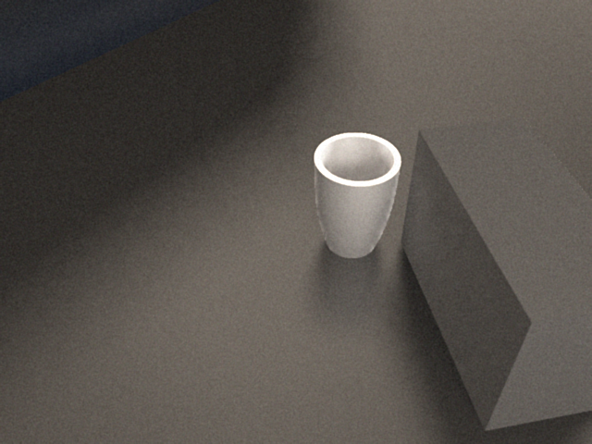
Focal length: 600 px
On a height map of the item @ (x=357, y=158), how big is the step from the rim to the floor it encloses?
roughly 5.8 centimetres

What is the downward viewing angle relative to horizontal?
roughly 44°

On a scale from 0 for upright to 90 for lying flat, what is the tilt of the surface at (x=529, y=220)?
roughly 90°

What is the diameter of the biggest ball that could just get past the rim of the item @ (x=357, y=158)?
roughly 4.0 centimetres

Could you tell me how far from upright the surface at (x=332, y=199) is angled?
roughly 2°

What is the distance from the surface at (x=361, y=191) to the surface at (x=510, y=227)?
roughly 8.1 centimetres

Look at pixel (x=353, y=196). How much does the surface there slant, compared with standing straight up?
roughly 1°

